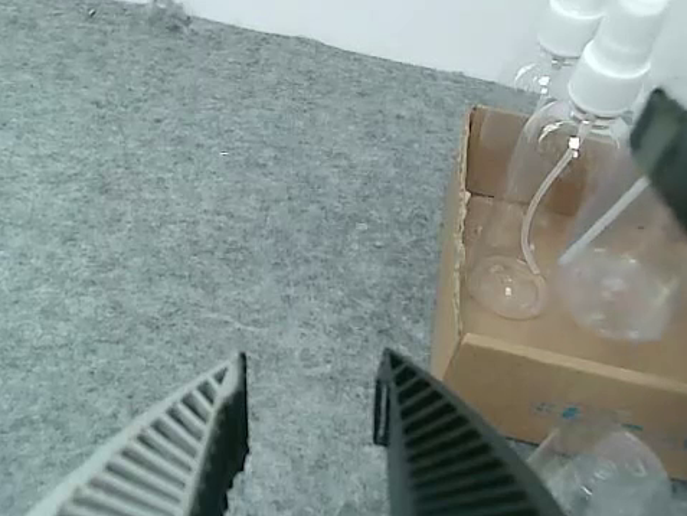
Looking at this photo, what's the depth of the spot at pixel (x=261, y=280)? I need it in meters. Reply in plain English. The camera's distance to the spot at pixel (x=261, y=280) comes out to 0.293m.
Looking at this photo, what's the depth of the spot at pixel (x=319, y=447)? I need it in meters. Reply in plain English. The camera's distance to the spot at pixel (x=319, y=447) comes out to 0.241m.
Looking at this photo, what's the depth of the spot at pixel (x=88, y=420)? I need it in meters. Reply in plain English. The camera's distance to the spot at pixel (x=88, y=420) comes out to 0.236m.
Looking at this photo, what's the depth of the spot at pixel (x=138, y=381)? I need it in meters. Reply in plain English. The camera's distance to the spot at pixel (x=138, y=381) comes out to 0.250m.
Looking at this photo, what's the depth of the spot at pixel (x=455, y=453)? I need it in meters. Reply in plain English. The camera's distance to the spot at pixel (x=455, y=453) comes out to 0.094m.
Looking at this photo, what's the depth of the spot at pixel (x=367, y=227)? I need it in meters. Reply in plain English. The camera's distance to the spot at pixel (x=367, y=227) comes out to 0.326m.
